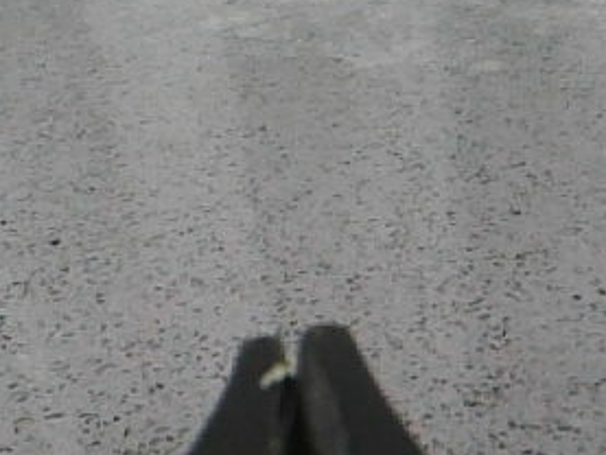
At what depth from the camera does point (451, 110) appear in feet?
1.367

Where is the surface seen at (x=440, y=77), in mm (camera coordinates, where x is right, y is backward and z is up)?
(58, -447, 63)

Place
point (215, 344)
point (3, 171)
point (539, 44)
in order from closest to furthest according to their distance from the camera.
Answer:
point (215, 344) → point (3, 171) → point (539, 44)

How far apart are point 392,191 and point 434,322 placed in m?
0.077

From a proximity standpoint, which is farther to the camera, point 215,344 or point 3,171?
point 3,171

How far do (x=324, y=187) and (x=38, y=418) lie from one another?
135 millimetres

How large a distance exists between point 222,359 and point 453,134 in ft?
0.494

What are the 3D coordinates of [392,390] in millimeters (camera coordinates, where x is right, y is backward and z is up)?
(22, -270, -40)

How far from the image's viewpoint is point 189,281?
0.323 m

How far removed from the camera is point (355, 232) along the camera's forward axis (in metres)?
0.339

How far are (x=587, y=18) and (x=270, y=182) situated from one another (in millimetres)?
206

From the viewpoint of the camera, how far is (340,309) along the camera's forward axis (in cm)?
30.2

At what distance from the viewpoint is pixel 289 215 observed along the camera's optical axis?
0.353 m

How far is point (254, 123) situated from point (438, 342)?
0.536ft

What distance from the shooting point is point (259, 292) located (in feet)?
1.029

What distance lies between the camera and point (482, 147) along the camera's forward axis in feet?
1.263

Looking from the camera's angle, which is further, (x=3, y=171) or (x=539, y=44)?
(x=539, y=44)

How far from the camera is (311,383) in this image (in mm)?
101

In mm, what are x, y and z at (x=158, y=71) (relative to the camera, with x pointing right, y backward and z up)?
(-66, -484, 71)

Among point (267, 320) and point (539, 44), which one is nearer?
point (267, 320)

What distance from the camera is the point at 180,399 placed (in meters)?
0.274

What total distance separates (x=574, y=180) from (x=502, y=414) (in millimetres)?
123

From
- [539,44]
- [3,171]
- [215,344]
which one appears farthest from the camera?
[539,44]
